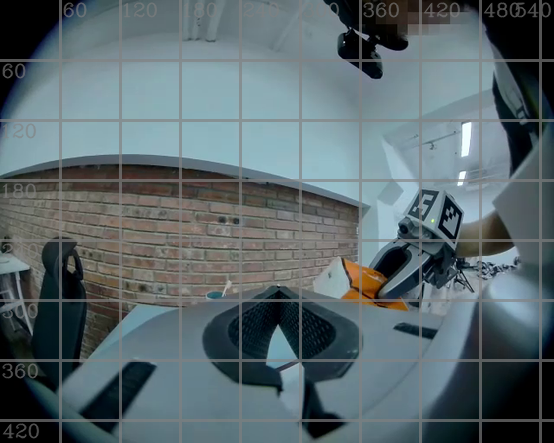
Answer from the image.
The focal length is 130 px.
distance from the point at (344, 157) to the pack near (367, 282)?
around 40.4 inches
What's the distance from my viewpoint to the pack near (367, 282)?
around 5.7 inches
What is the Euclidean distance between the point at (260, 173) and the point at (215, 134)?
around 11.1 inches
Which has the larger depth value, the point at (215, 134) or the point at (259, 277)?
the point at (259, 277)
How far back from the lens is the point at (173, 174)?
around 20.5 inches
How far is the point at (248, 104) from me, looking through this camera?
around 22.8 inches
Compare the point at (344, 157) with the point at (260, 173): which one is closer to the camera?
the point at (260, 173)
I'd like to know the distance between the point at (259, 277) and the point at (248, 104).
around 38.1 inches
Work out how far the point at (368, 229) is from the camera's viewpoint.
around 40.3 inches
